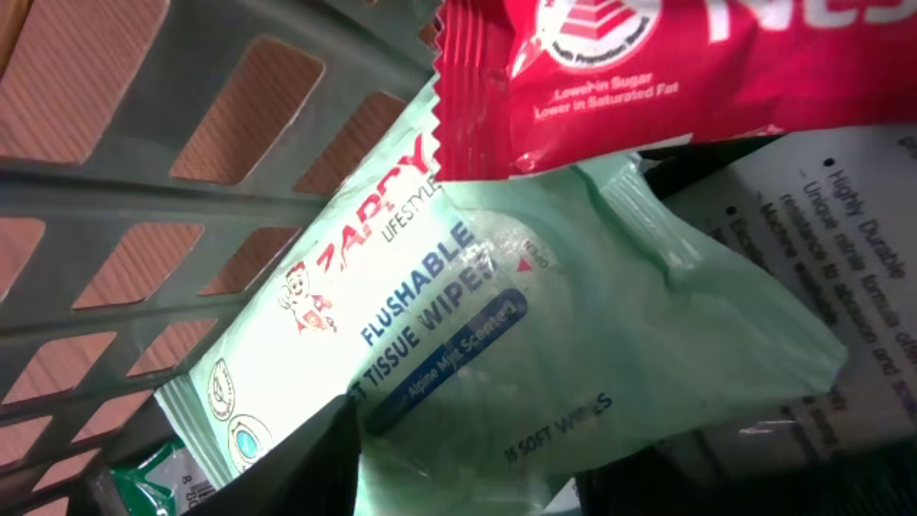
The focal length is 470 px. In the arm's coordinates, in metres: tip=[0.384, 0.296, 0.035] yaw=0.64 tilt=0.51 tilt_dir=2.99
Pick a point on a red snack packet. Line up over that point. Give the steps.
Red snack packet: pixel (581, 79)
Where the gripper would land: (458, 423)
Offset right in the image ~ 0.026 m
Offset up in the image ~ 0.059 m
Image right, in the arm's axes = (cos(yaw), sin(yaw)) = (cos(0.64), sin(0.64)) = (0.802, 0.597)
Image up, in the arm's axes = (-sin(yaw), cos(yaw)) = (-0.597, 0.802)
Move = offset right * image right + offset up * image up = 0.026 * (0.802, 0.597) + 0.059 * (-0.597, 0.802) = (-0.014, 0.063) m
Target = tip + move = (0.384, 0.296) + (-0.014, 0.063) = (0.370, 0.359) m
Length of the move = sqrt((-0.014)**2 + 0.063**2) = 0.065 m
Already lined up (within 0.02 m)? 0.065 >= 0.02, so no
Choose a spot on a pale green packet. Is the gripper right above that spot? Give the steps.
Pale green packet: pixel (539, 328)
Where the gripper would land: (458, 423)
Offset right in the image ~ 0.021 m
Offset up in the image ~ 0.026 m
Image right, in the arm's axes = (cos(yaw), sin(yaw)) = (cos(0.64), sin(0.64)) = (0.802, 0.597)
Image up, in the arm's axes = (-sin(yaw), cos(yaw)) = (-0.597, 0.802)
Move = offset right * image right + offset up * image up = 0.021 * (0.802, 0.597) + 0.026 * (-0.597, 0.802) = (0.001, 0.033) m
Target = tip + move = (0.384, 0.296) + (0.001, 0.033) = (0.385, 0.329) m
Length of the move = sqrt(0.001**2 + 0.033**2) = 0.033 m
Lined up (within 0.02 m)? 0.033 >= 0.02, so no
